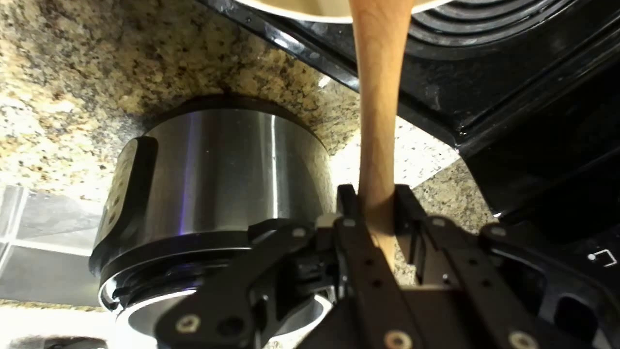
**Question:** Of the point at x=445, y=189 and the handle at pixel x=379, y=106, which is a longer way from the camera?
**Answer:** The point at x=445, y=189

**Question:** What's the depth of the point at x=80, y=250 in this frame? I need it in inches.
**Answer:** 36.7 inches

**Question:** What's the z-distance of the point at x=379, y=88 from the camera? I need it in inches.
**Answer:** 5.9 inches

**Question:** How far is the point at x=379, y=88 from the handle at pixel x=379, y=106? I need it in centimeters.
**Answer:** 0.7 centimeters

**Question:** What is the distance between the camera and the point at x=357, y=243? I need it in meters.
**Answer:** 0.110 meters

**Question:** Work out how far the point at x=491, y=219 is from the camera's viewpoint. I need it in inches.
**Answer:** 18.1 inches

